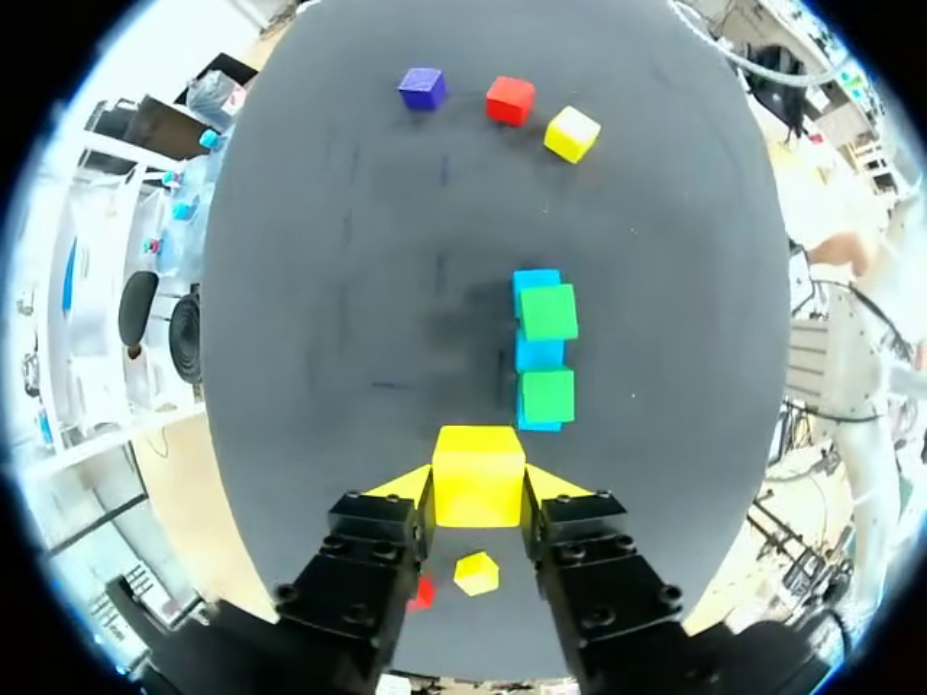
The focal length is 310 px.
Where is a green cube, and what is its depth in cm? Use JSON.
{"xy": [548, 307], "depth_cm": 16.5}
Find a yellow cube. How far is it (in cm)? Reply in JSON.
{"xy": [571, 133], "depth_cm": 17.7}
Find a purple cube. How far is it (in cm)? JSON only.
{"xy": [416, 97], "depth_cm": 19.1}
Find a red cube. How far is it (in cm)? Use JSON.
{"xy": [510, 97], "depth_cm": 17.6}
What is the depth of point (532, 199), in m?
0.215
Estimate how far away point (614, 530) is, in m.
0.064
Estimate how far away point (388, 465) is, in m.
0.247
